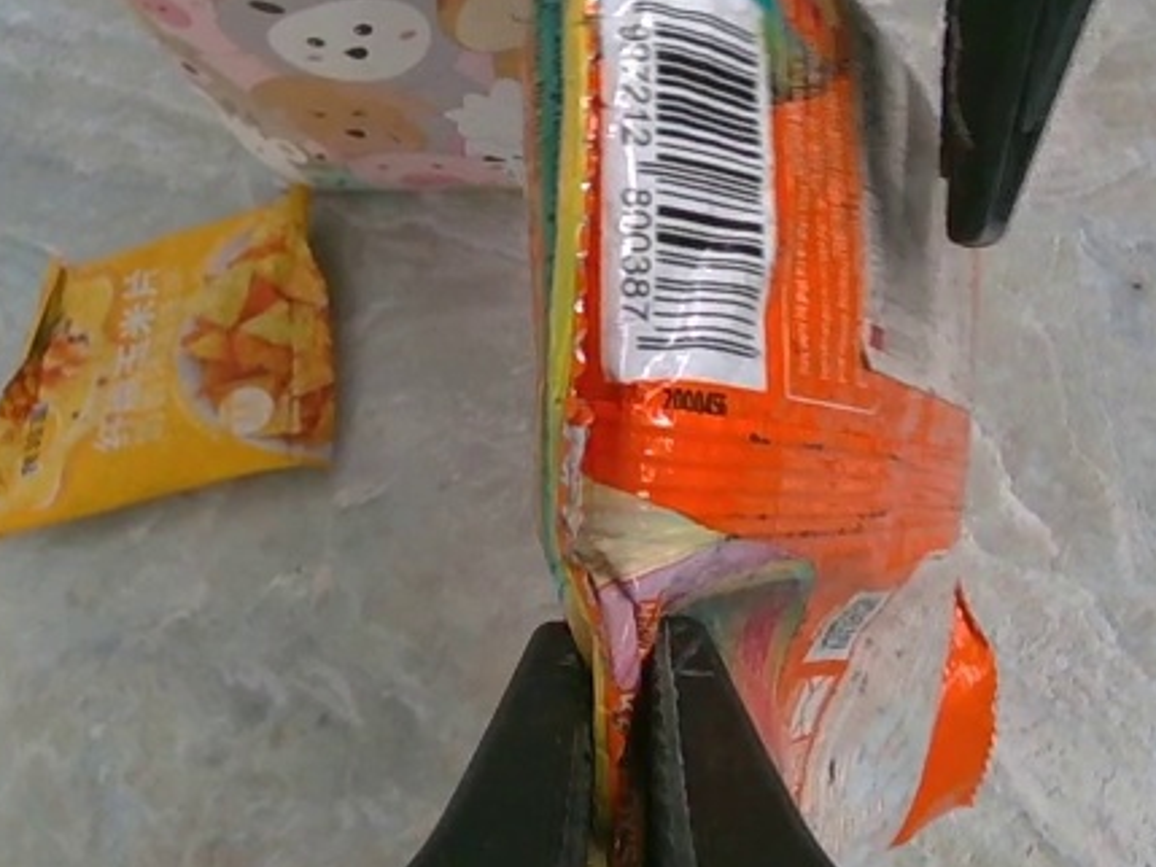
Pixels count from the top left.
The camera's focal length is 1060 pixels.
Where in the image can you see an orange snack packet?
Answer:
(758, 340)
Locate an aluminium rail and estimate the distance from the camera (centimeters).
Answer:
I don't see any aluminium rail in this image.
